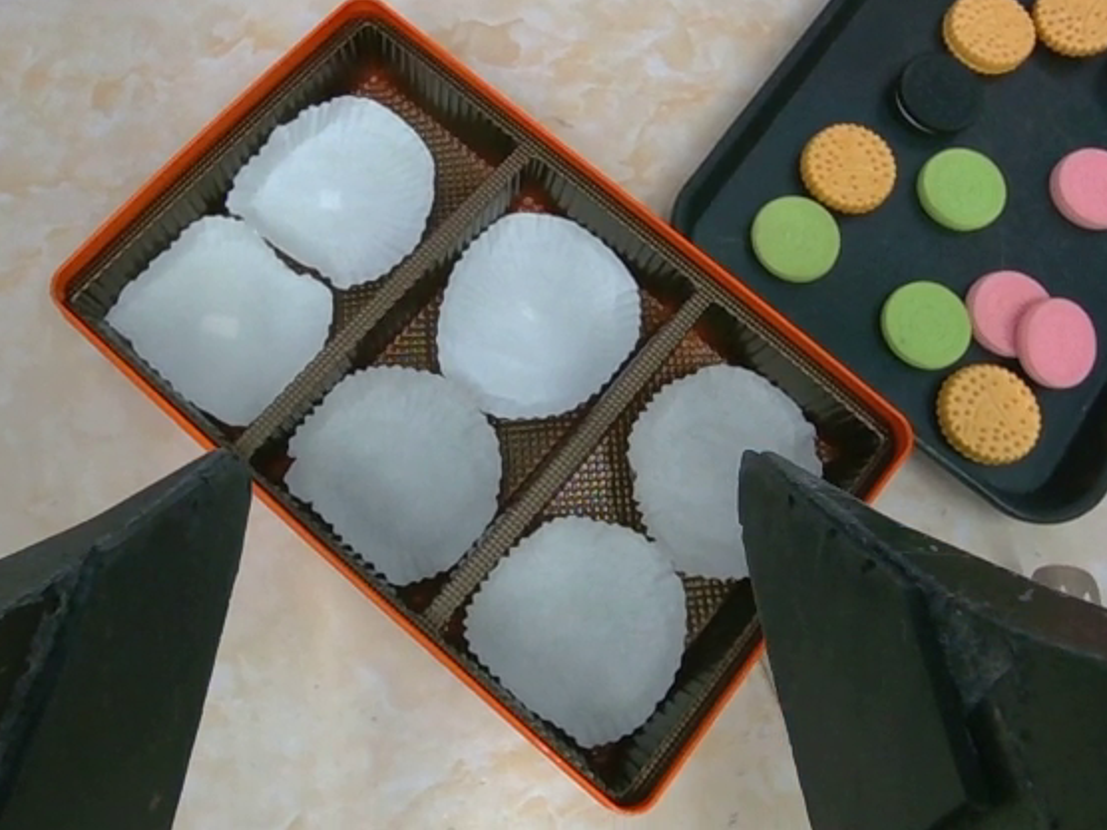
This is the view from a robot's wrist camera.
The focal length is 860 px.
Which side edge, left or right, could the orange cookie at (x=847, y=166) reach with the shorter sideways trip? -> right
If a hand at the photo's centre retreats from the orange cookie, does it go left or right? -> left
